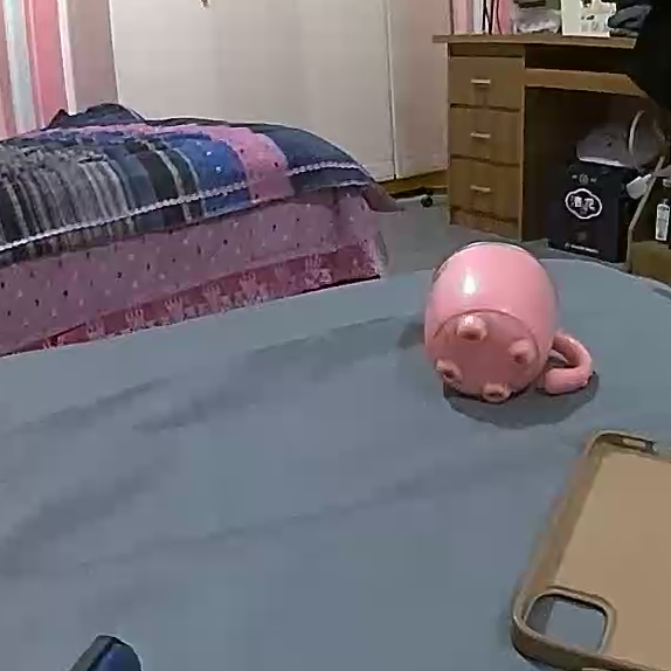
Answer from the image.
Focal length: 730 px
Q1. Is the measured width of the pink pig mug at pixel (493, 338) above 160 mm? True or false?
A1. False.

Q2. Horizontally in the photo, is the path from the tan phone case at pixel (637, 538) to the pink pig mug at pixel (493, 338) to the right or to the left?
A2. Left.

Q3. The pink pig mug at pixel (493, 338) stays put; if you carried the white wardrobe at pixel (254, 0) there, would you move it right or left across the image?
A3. Right.

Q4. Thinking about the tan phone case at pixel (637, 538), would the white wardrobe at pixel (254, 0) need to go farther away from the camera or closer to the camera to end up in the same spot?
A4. Closer.

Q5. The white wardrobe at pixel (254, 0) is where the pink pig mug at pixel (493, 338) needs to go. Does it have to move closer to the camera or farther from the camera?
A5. Farther.

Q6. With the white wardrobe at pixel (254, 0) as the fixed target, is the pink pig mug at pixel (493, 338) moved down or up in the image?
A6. Up.

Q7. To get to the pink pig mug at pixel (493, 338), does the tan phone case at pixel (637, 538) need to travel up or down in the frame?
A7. Up.

